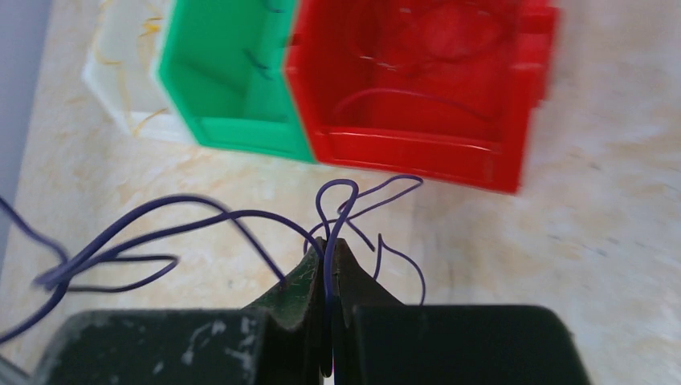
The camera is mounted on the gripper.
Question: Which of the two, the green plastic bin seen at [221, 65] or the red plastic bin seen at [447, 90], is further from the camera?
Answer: The green plastic bin.

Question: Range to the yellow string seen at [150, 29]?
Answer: 32.7 centimetres.

